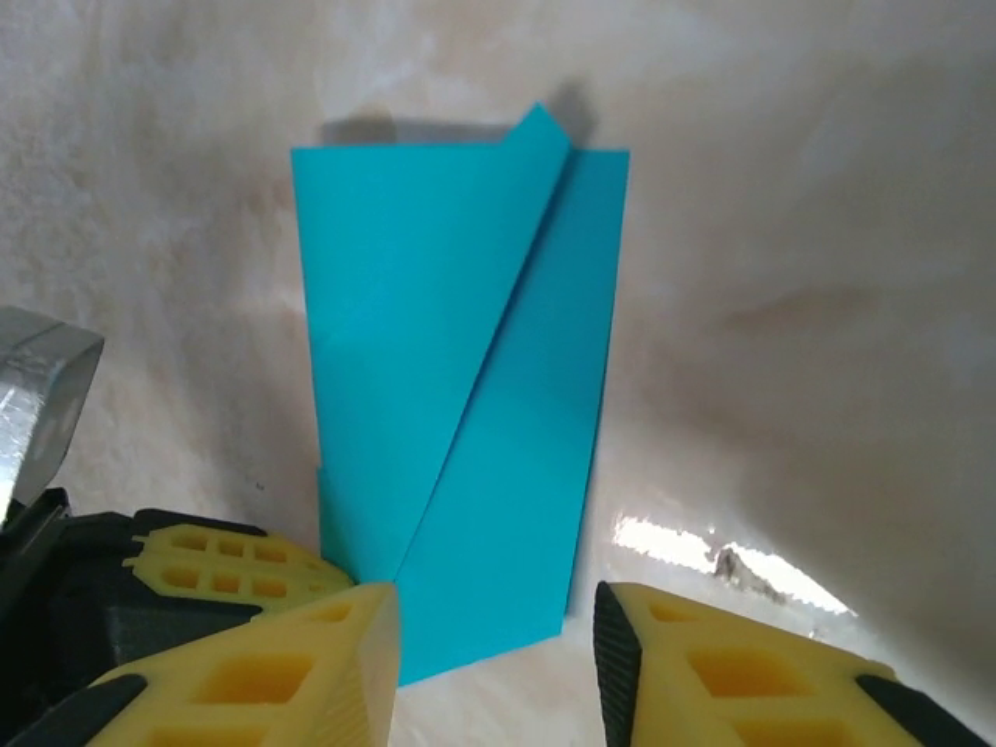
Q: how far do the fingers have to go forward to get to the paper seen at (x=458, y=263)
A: ~6.2 cm
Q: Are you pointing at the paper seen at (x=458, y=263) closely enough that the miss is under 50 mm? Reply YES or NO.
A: YES
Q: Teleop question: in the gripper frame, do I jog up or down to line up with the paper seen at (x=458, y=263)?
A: up
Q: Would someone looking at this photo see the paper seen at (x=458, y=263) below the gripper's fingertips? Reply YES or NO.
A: NO
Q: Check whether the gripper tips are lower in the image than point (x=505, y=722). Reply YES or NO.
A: NO
